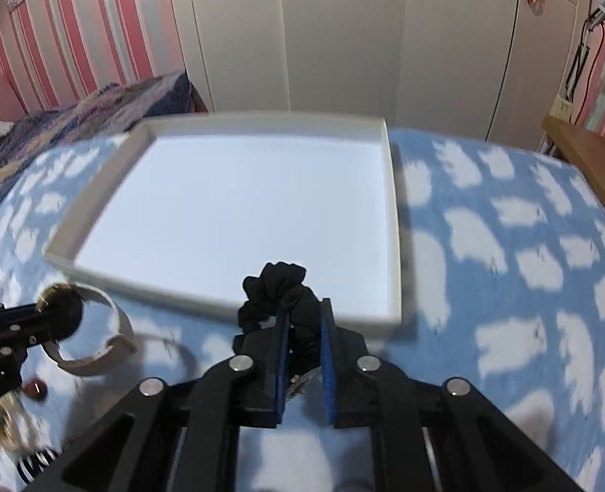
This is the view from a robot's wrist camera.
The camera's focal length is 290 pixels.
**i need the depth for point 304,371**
Its depth is about 103 millimetres.

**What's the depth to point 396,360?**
Its depth is about 187 millimetres.

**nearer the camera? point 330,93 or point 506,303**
Going with point 506,303.

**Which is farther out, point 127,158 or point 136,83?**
Point 136,83, by depth.

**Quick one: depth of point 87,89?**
Roughly 1473 millimetres.

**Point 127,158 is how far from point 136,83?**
Around 1270 millimetres, point to point.

